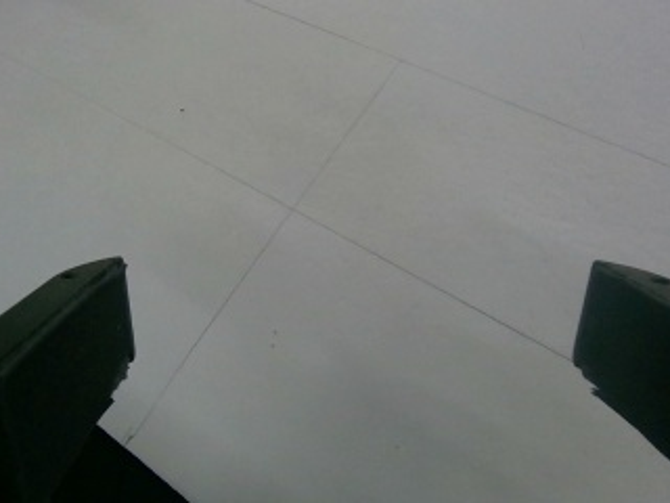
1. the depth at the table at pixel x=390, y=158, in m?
0.199 meters.
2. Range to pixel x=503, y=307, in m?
0.173 meters.
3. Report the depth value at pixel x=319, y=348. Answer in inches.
6.7 inches.
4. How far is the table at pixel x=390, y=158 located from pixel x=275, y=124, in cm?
5.5 centimeters.
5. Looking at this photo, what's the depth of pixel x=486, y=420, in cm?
15.9 centimeters.
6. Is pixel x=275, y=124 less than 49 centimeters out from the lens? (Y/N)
Y.
